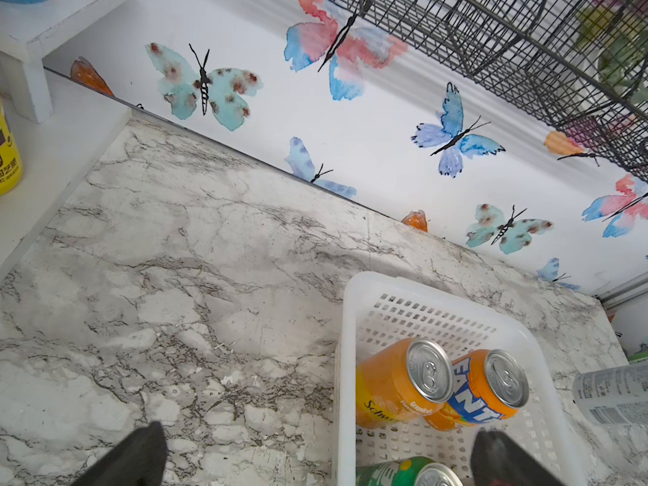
closer to camera (the surface at (x=429, y=236) vs the surface at (x=179, y=97)): surface at (x=179, y=97)
viewer distance to the surface at (x=326, y=267) (m): 0.46
camera-to-surface at (x=238, y=211) distance (m): 0.45
Euclidean the surface at (x=429, y=236)–the surface at (x=326, y=267) (m): 0.23
the surface at (x=3, y=32) range from camera (m): 0.25
